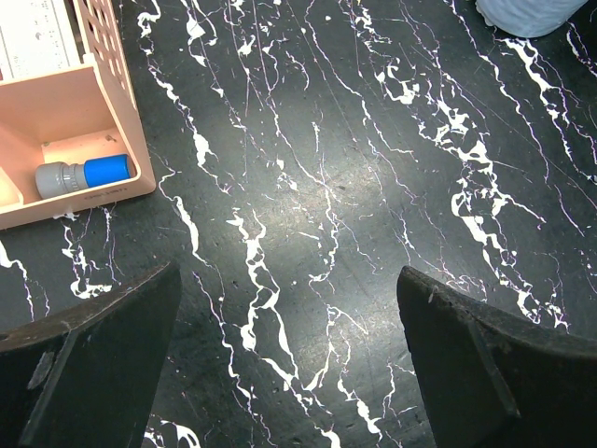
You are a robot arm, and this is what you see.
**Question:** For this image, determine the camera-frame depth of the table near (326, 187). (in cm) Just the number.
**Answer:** 31.6

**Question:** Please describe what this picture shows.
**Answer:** The picture shows a black surface with white marble-like veins, viewed from above between two dark gripper fingers, with a peach-coloured container holding a blue and grey cylindrical object at the upper left and a partly visible blue-grey object at the upper right.

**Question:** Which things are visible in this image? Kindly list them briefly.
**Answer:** Marble-patterned surface, peach container, blue and grey cylinder, white item, blue-grey object, two gripper fingers.

